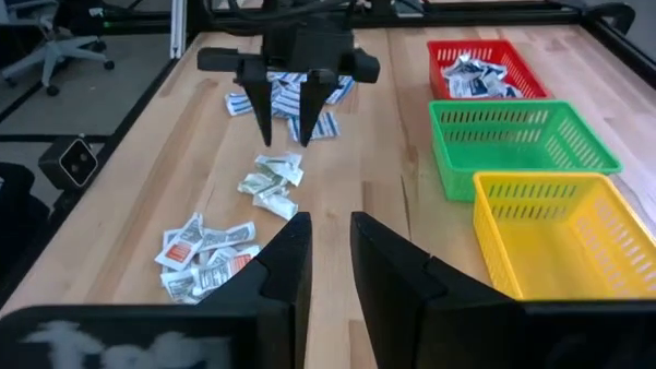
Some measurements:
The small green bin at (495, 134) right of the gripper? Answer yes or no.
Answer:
yes
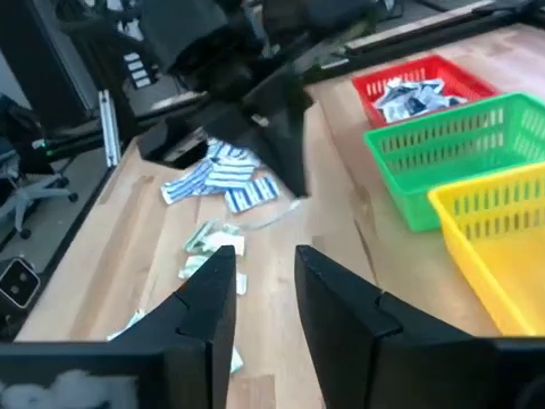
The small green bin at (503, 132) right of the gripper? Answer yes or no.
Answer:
yes
